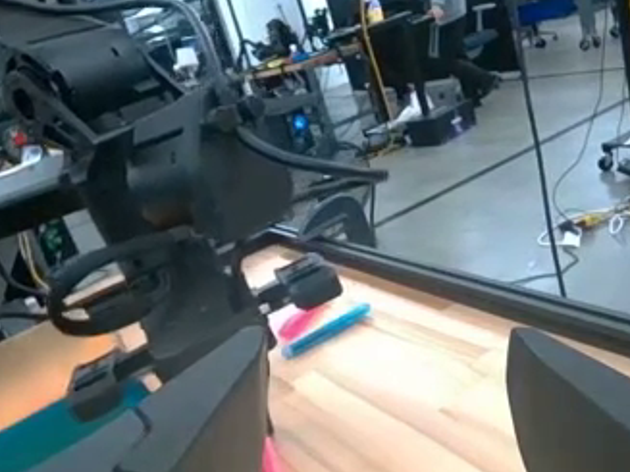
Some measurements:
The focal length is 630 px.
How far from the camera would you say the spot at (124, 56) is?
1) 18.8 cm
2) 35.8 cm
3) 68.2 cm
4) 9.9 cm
2

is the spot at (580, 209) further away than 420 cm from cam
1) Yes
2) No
2

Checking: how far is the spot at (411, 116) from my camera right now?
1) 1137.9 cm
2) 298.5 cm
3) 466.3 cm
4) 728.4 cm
3

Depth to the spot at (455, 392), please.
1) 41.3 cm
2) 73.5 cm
1

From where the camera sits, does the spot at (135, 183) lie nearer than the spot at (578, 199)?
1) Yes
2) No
1

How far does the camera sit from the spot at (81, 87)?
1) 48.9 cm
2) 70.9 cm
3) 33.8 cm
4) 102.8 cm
3

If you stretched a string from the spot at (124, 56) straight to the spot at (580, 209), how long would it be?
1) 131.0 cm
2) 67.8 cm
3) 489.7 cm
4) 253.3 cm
4

